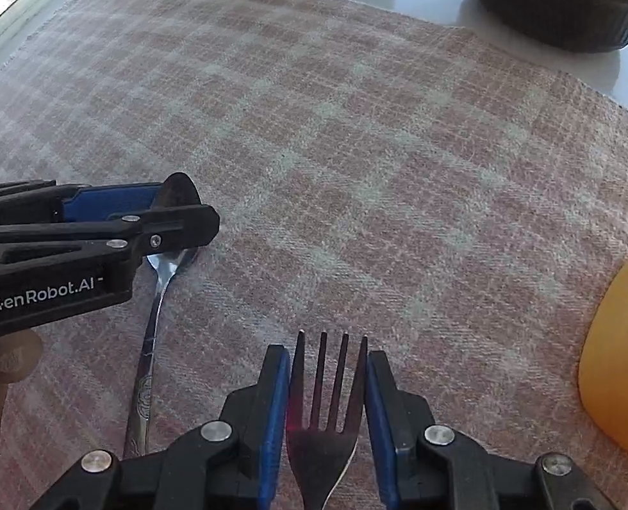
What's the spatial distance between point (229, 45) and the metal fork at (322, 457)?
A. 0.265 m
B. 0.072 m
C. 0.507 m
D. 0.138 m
A.
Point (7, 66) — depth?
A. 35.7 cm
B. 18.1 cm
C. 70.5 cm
A.
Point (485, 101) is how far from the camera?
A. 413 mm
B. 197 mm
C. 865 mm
B.
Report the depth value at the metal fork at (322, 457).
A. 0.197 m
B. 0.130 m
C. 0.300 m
B.
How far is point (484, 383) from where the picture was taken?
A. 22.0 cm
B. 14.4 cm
B.
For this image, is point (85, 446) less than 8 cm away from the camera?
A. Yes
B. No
B.
